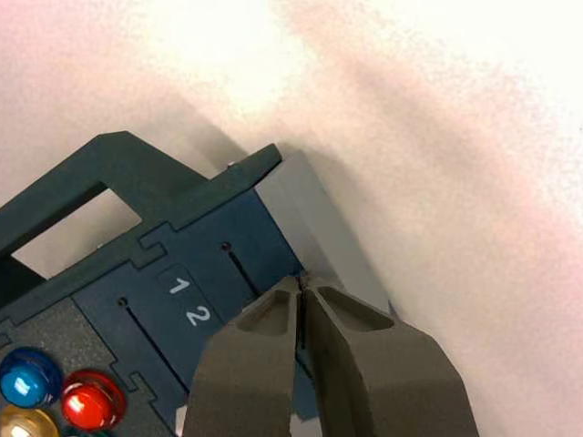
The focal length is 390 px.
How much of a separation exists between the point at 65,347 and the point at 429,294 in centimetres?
20.2

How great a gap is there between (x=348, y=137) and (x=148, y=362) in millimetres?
156

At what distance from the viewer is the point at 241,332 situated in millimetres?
87

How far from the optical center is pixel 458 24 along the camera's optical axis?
198 millimetres

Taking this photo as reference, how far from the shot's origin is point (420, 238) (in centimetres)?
23.2

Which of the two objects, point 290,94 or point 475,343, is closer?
point 290,94

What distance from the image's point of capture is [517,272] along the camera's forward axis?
0.755 ft

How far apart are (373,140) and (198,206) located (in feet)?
0.377

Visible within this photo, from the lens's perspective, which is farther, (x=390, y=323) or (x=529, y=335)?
(x=529, y=335)

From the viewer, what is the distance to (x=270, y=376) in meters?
0.072

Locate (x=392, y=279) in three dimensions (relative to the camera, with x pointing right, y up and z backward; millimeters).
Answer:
(62, -38, -242)

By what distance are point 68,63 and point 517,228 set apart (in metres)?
0.282

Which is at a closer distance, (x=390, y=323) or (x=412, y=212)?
(x=390, y=323)

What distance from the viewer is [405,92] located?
8.27 inches

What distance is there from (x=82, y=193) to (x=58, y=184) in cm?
1.0

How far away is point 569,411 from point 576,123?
0.595 ft

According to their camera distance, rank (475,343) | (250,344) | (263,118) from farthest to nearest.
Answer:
(475,343) → (263,118) → (250,344)

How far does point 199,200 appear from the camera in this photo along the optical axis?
0.489ft

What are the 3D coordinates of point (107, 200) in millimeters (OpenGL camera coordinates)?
(-122, 12, -251)

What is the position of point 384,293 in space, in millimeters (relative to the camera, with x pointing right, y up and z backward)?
(56, -45, -234)

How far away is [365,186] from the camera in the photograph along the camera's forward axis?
0.227 meters

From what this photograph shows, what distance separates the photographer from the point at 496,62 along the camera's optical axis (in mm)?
201

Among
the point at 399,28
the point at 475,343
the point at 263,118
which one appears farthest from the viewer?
the point at 475,343
